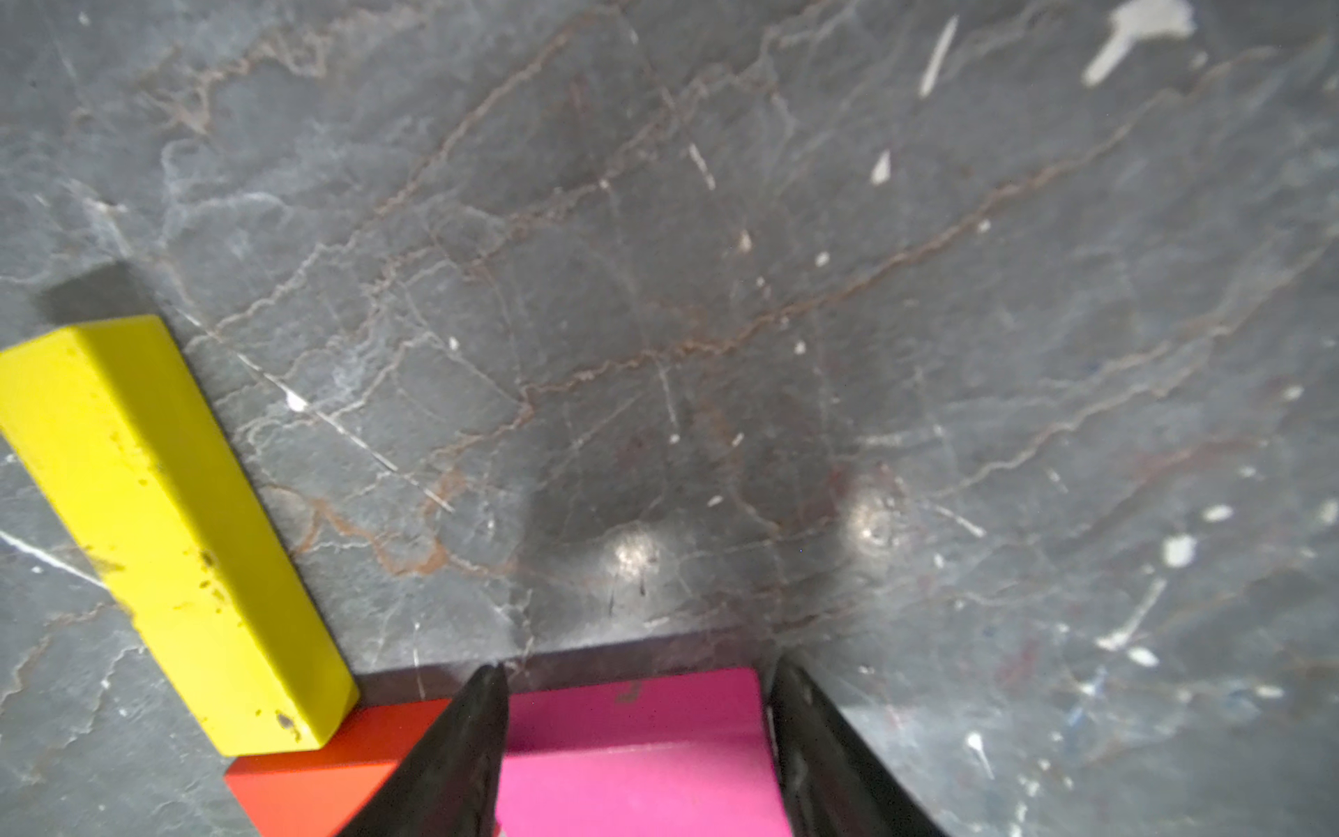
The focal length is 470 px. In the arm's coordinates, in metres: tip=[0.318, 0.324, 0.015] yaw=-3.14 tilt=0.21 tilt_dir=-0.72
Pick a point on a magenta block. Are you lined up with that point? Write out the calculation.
Magenta block: pixel (637, 753)
Going straight down, the gripper lands at: (651, 687)
Offset right in the picture ≈ -0.001 m
Offset up in the picture ≈ -0.005 m
Picture right, in the arm's axes = (cos(yaw), sin(yaw)) = (cos(-3.14), sin(-3.14)) = (-1.000, -0.002)
Picture up, in the arm's axes = (-sin(yaw), cos(yaw)) = (0.002, -1.000)
Move = offset right × picture right + offset up × picture up = -0.001 × (-1.000, -0.002) + (-0.005) × (0.002, -1.000) = (0.001, 0.005) m
Goal = tip + move = (0.318, 0.324) + (0.001, 0.005) = (0.319, 0.329) m
Length of the move = √(0.001² + 0.005²) = 0.005 m
Lined up (within 0.02 m)? 0.005 < 0.02, so yes
